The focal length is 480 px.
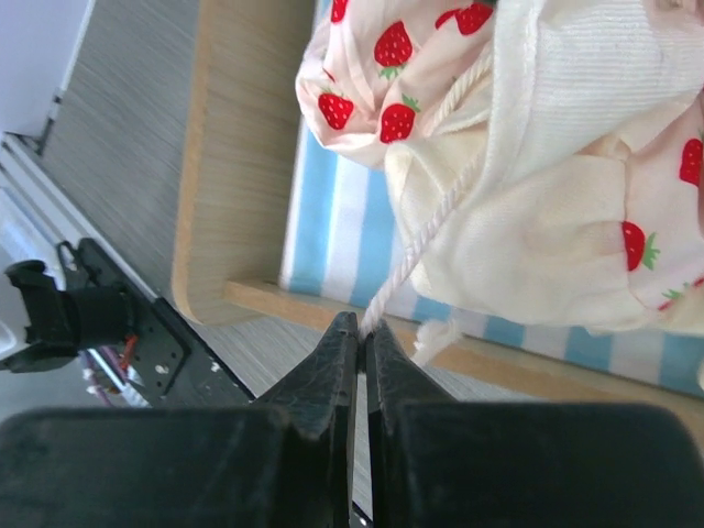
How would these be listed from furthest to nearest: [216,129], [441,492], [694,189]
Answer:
[216,129] > [694,189] > [441,492]

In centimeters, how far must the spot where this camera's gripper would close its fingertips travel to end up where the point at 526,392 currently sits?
9.6

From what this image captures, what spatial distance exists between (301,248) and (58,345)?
0.282 meters

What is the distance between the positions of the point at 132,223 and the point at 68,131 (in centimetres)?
15.4

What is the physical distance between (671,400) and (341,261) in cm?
17.5

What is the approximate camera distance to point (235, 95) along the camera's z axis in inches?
10.48

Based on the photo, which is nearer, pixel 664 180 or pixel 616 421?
pixel 616 421

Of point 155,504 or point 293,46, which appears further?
point 293,46

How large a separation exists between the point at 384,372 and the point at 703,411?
15.5cm

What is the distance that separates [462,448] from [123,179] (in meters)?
0.558

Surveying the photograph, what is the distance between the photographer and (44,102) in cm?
63.2

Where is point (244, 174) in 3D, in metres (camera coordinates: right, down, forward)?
(-0.063, -0.053, 0.286)

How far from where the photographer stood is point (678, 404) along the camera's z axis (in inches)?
7.21

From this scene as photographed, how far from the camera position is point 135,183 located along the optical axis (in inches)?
20.08

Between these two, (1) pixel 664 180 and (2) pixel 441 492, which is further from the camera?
(1) pixel 664 180

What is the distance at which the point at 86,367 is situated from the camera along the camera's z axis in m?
0.561

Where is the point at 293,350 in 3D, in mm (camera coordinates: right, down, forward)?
(-51, 76, 418)

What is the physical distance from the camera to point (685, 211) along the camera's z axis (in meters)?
0.146

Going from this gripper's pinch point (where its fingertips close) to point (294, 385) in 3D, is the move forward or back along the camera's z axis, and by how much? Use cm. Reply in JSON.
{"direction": "back", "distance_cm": 5.9}

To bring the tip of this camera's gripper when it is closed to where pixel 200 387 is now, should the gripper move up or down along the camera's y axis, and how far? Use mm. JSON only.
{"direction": "down", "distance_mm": 103}

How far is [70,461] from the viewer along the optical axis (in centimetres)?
3.3

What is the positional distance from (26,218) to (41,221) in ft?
0.099

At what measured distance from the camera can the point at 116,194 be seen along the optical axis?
1.732 ft

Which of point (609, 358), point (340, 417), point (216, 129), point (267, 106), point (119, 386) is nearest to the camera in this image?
point (340, 417)

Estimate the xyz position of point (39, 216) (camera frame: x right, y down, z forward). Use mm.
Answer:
(-386, -59, 599)

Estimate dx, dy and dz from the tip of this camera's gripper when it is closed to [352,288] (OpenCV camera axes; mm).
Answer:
(-3, -5, 128)

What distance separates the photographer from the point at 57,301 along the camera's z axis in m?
0.442
